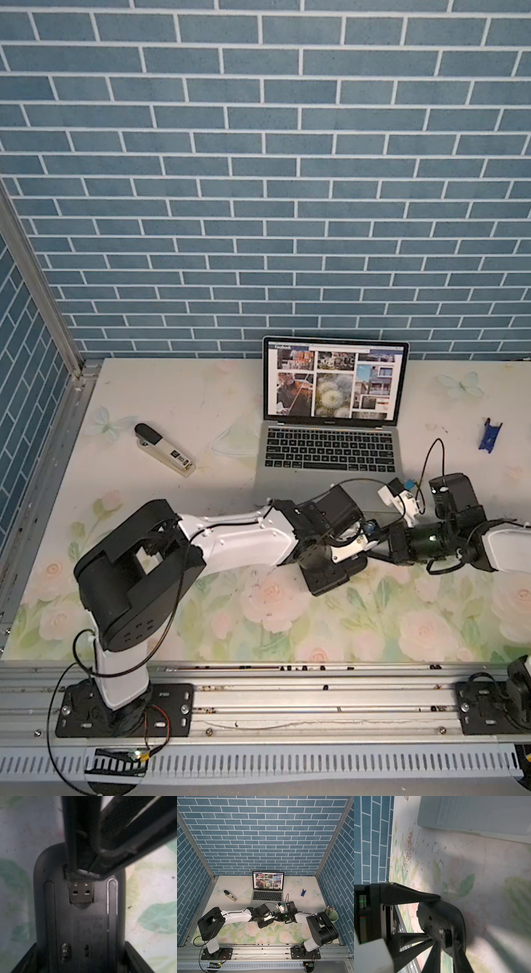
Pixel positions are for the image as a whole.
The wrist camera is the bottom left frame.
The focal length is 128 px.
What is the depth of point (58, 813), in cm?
8.8
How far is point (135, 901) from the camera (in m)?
0.09
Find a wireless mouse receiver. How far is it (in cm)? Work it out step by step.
Position in the image: (81, 892)
Endpoints: (71, 893), (93, 892)
Apparent size = sqrt((93 - 71)^2 + (893 - 892)^2) = 22 px
Actual size ≈ 1.2 cm
Depth = focal length * actual size / apparent size = 128 * 1.2 / 22 = 7.0 cm
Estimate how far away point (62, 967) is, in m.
0.07
